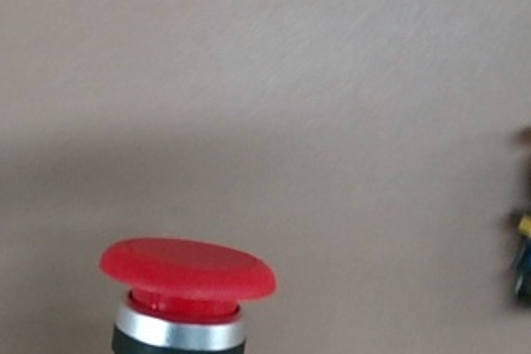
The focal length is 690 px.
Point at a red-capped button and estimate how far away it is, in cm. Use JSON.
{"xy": [184, 280], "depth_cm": 14.0}
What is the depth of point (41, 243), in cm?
29.0
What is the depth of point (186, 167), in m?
0.285
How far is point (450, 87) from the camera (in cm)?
28.2
